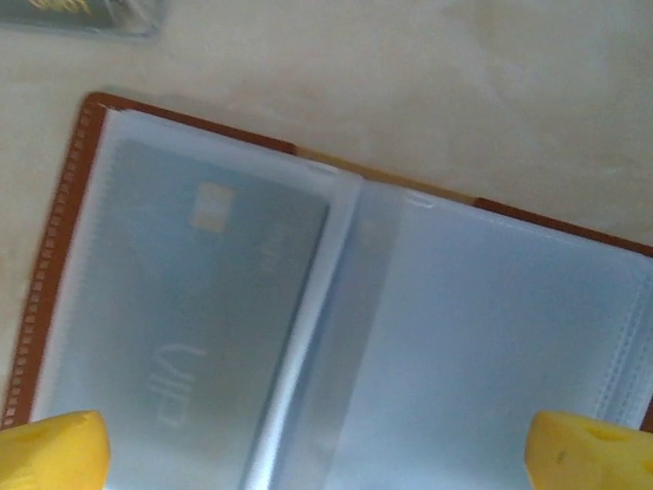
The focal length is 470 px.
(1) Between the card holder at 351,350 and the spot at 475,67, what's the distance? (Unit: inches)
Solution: 3
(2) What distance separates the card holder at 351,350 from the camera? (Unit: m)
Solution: 0.11
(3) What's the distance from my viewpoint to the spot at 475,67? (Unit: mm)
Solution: 114
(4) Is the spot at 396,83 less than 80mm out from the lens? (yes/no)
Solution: No.
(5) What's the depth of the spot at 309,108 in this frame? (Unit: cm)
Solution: 12
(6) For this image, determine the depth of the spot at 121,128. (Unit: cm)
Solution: 12
